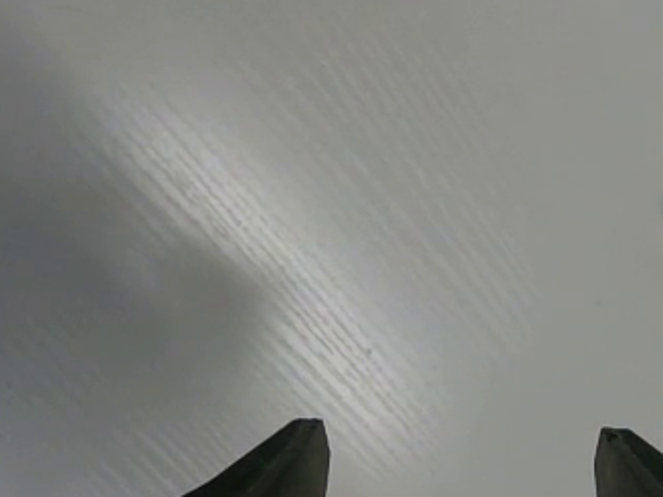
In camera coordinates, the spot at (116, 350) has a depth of 0.275 meters.
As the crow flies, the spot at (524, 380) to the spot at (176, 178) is 0.153 meters.
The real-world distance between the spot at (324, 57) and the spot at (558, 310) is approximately 0.134 meters.
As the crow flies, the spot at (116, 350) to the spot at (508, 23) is 0.184 meters.
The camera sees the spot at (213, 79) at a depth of 0.279 meters.
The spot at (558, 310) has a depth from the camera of 0.317 meters.
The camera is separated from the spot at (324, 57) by 0.288 meters.
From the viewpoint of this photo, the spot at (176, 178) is 0.278 meters away.
